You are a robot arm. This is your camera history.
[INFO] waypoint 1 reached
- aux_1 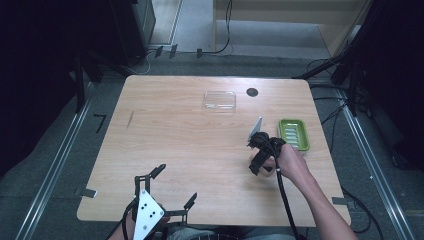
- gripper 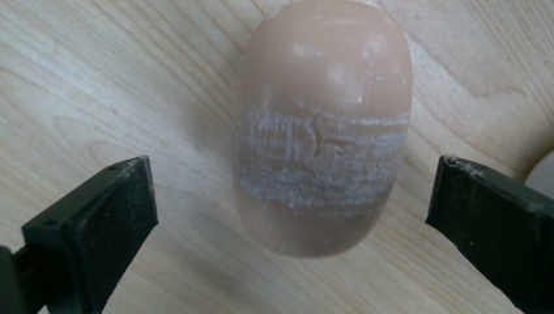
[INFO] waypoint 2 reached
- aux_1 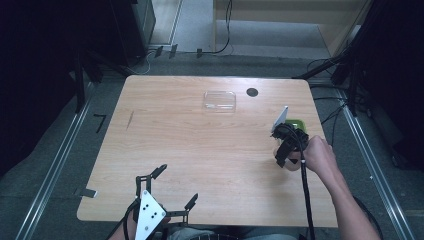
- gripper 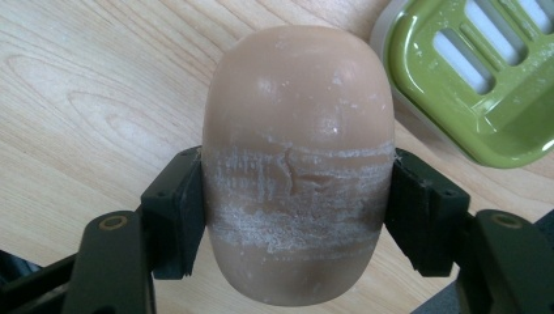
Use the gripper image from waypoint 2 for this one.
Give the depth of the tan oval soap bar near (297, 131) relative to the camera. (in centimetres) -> 6.3
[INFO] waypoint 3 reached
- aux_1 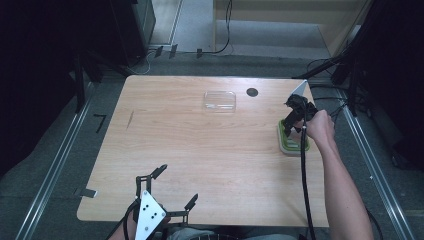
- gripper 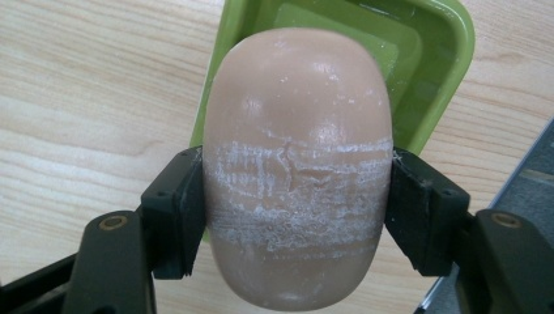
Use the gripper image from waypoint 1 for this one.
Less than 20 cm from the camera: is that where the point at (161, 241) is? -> yes
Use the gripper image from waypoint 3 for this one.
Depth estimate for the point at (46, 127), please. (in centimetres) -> 15.0
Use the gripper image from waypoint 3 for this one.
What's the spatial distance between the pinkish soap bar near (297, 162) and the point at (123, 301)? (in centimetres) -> 4.2
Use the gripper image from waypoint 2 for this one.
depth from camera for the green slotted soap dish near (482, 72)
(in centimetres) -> 13.4
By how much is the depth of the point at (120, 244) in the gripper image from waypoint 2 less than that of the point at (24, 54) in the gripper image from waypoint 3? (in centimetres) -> 7.8
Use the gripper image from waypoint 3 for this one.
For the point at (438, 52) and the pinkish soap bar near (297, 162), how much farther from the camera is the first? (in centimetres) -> 5.1
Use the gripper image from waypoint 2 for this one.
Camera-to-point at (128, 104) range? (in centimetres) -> 14.7
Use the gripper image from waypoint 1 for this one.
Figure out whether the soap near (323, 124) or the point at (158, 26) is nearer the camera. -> soap near (323, 124)
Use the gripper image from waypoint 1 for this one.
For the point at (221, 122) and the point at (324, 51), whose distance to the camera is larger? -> point at (221, 122)
